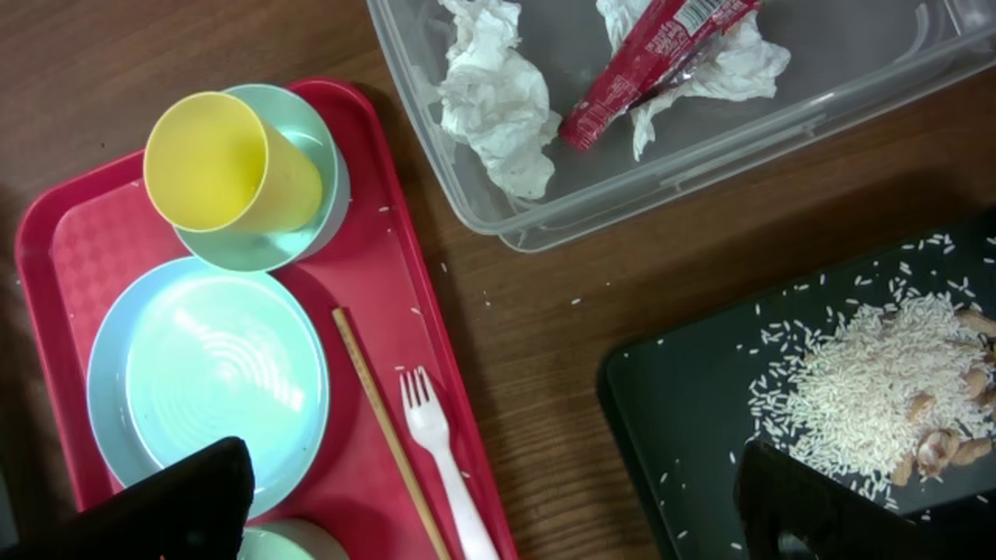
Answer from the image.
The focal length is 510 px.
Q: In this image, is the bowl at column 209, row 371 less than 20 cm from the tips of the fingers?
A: no
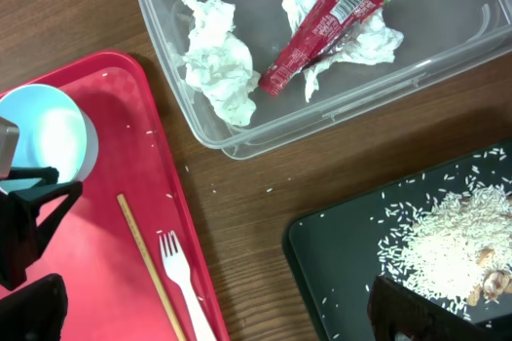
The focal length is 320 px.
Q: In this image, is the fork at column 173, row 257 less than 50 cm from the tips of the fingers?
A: yes
